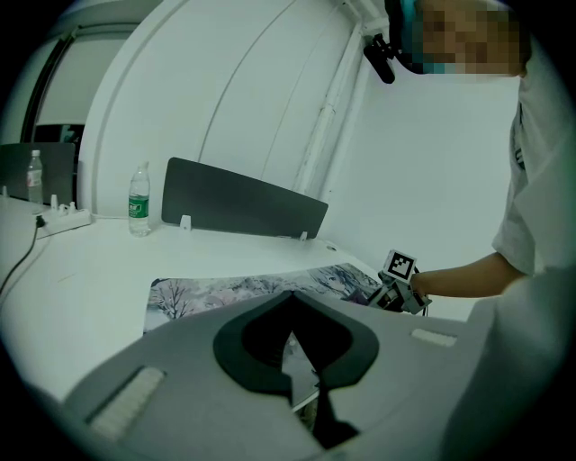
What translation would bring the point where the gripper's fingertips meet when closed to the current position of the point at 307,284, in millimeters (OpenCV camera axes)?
(45, 128, 301)

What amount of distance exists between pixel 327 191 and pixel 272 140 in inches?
17.22

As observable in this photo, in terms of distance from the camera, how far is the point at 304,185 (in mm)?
703

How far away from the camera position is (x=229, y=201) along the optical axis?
50.2 centimetres

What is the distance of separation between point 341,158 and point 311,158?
0.255 metres

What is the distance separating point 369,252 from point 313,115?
35.72 inches

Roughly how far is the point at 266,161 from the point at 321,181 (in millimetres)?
404

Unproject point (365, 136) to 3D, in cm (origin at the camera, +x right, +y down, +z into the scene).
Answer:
(54.6, -66.1, 80.5)

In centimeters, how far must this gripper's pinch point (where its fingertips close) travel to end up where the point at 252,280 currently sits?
27.4

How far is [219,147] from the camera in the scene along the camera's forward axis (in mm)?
496

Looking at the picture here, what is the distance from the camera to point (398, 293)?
0.250 m

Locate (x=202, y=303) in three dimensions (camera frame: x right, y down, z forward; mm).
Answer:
(-173, 152, 220)

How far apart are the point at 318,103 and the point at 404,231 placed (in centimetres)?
91.0

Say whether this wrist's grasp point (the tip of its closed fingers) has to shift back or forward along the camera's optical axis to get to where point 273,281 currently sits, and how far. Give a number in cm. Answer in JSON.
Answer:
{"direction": "forward", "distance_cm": 26.1}

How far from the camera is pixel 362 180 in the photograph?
84.2 cm

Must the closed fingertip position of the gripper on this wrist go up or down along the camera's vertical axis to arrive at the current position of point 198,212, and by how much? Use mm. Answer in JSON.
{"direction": "up", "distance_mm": 107}

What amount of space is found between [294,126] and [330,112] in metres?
0.223

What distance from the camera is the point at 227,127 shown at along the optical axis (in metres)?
0.477

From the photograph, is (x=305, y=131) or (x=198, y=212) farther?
(x=305, y=131)

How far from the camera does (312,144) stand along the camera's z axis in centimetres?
66.0

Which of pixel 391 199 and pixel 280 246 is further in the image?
pixel 391 199

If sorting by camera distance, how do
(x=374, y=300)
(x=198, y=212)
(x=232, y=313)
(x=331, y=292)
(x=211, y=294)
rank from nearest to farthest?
1. (x=232, y=313)
2. (x=211, y=294)
3. (x=374, y=300)
4. (x=331, y=292)
5. (x=198, y=212)

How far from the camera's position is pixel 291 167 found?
727 mm

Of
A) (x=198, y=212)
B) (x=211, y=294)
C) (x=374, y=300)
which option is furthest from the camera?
(x=198, y=212)

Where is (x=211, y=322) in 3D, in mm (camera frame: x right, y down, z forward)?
(-40, 48, 54)

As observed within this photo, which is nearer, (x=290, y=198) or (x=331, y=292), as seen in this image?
(x=331, y=292)

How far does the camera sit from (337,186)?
0.970m
